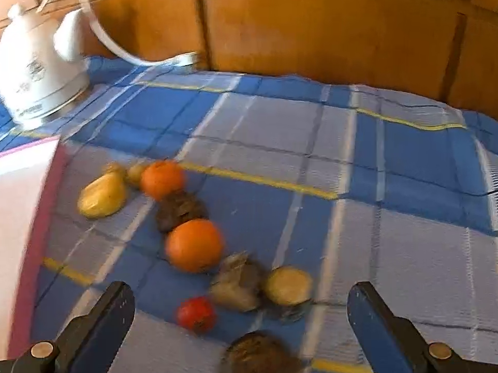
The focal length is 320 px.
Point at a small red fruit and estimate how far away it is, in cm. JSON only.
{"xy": [196, 314], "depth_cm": 19.8}
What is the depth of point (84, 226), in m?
0.28
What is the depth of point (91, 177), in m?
0.32
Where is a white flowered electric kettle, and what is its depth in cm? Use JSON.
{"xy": [38, 66], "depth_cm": 36.6}
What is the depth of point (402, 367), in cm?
6.7
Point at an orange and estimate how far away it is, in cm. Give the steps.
Pixel: (196, 241)
Edge pixels: (168, 259), (220, 233)
Size in the image = √((220 − 168)² + (259 − 233)²) = 58 px
True size ≈ 4.3 cm
Depth = focal length × true size / size in the image = 320 × 4.3 / 58 = 23.7 cm
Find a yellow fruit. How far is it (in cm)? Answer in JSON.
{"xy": [101, 197], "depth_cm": 27.4}
